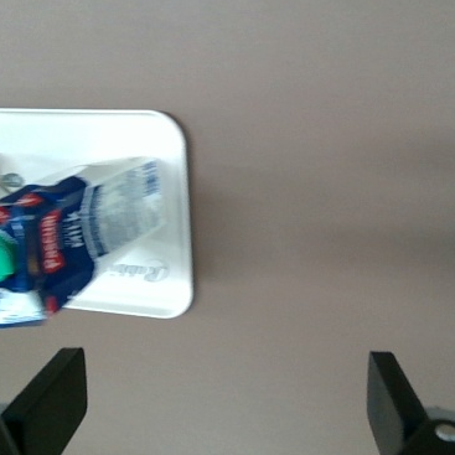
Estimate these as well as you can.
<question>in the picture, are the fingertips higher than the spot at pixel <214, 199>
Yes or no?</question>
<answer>No.</answer>
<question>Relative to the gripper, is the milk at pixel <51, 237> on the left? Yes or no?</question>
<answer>Yes.</answer>
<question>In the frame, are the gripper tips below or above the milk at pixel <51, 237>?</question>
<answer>The gripper tips appear below the milk at pixel <51, 237> in the frame.</answer>
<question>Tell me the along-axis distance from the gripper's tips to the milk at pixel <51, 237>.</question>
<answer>Close to 0.172 m.</answer>
